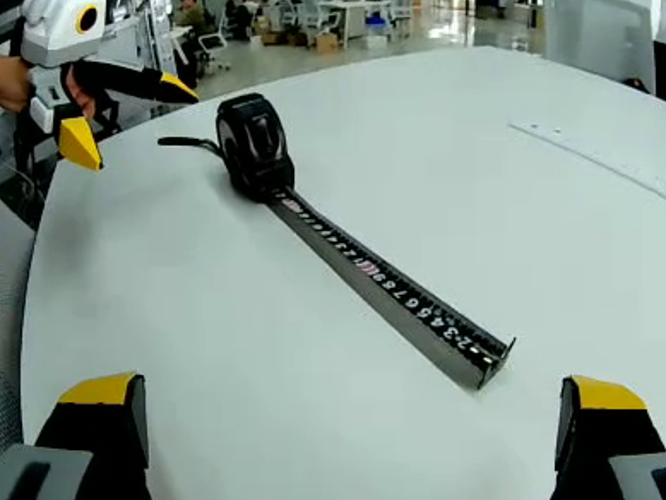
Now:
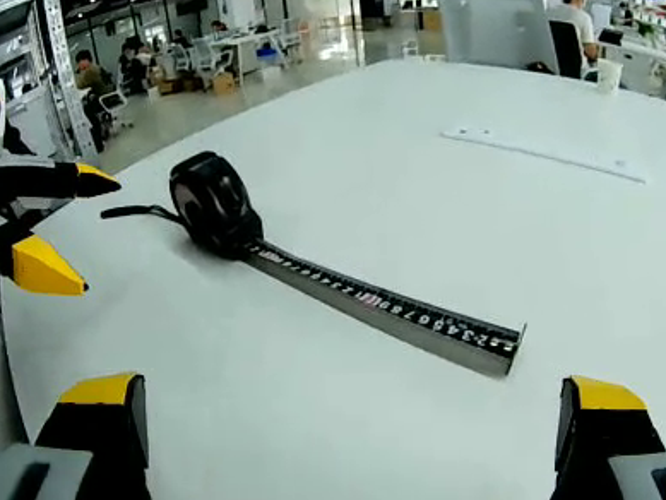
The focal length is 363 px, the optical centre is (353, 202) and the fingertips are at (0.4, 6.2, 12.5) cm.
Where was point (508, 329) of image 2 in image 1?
[496, 339]
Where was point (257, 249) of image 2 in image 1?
[283, 196]
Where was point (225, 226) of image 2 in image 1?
[255, 168]
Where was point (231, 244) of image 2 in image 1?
[260, 186]
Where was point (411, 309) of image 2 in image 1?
[404, 288]
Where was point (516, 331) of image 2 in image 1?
[503, 344]
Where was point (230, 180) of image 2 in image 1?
[267, 123]
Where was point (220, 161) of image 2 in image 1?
[264, 104]
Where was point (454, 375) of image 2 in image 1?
[423, 372]
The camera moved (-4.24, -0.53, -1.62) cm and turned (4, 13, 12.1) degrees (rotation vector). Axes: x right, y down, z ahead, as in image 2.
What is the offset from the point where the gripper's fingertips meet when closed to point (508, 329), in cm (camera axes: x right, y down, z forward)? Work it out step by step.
Match in image 1: (496, 339)
Lens distortion: significant, but it mostly cancels in the depth
Corrected for the turn = (496, 339) rotated by (-4, -13, -12.1) degrees = (437, 335)
Disparity in x = 437 − 508 = -71 px
Pixels from centre = 437 − 353 = 84 px
Depth = (focal length × move right − pixels from centre × move ahead) / disparity = (363 × (-4.24) − 84 × (-1.62)) / (-71) = (-1539.12 − (-136.08)) / (-71) = -1403.04 / (-71) = 19.8 cm
Right of the camera ≈ 9.4 cm
Down from the camera ≈ 7.8 cm
Offset = (right, down, depth) − fingertips = (9.4, 7.8, 19.8) − (0.4, 6.2, 12.5) = (9.0, 1.6, 7.3) cm
Between the fingers? no
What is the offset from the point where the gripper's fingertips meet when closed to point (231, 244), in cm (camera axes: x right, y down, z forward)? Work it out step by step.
Match in image 1: (260, 186)
Lens distortion: small
Corrected for the turn = (260, 186) rotated by (-4, -13, -12.1) degrees = (167, 242)
Disparity in x = 167 − 231 = -64 px
Pixels from centre = 167 − 353 = -186 px
Depth = (focal length × move right − pixels from centre × move ahead) / disparity = (363 × (-4.24) − (-186) × (-1.62)) / (-64) = (-1539.12 − 301.32) / (-64) = -1840.44 / (-64) = 28.8 cm
Right of the camera ≈ -10.1 cm
Down from the camera ≈ 3.5 cm
Offset = (right, down, depth) − fingertips = (-10.1, 3.5, 28.8) − (0.4, 6.2, 12.5) = (-10.5, -2.7, 16.3) cm
Between the fingers? no
